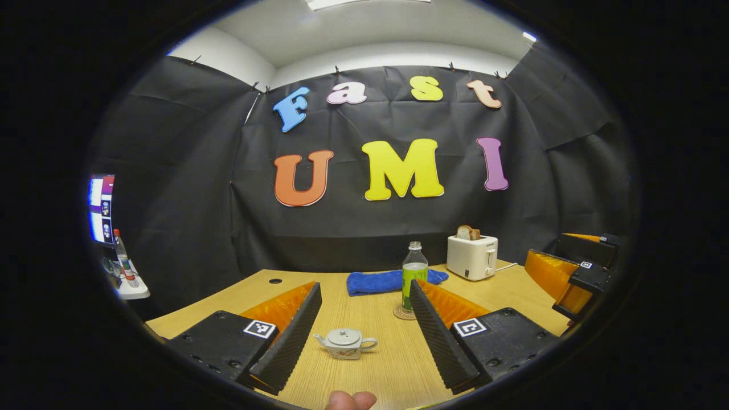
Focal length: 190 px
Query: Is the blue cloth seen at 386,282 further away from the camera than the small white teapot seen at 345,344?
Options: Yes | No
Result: Yes
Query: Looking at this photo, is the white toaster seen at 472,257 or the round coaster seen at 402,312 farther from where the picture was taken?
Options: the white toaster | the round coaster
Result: the white toaster
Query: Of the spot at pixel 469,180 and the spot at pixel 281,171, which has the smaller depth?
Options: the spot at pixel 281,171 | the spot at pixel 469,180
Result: the spot at pixel 469,180
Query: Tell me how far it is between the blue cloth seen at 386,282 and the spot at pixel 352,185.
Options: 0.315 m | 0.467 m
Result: 0.467 m
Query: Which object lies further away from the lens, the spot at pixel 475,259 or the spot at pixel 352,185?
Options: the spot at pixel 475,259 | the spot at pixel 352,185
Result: the spot at pixel 352,185
